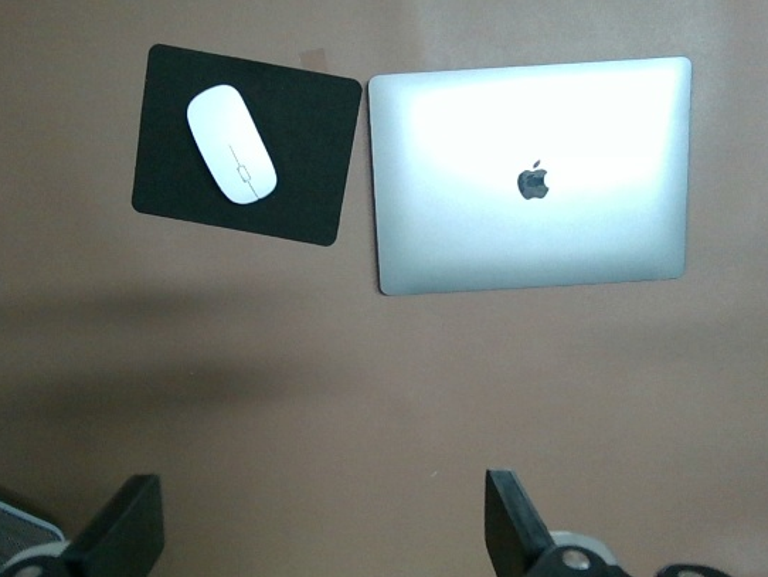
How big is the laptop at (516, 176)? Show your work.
Actual size ≈ 30.3 cm
Edge pixels: (374, 185), (687, 167)
Size in the image = √((687 - 374)² + (185 - 167)²) = 314 px
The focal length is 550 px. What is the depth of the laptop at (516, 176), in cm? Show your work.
Depth = focal length · actual size / size in the image = 550 · 30.3 / 314 = 53.1 cm
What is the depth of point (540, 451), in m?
0.582
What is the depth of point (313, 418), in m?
0.579
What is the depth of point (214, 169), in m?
0.515
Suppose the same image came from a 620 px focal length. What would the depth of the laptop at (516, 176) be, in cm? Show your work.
Depth = focal length · actual size / size in the image = 620 · 30.3 / 314 = 59.8 cm
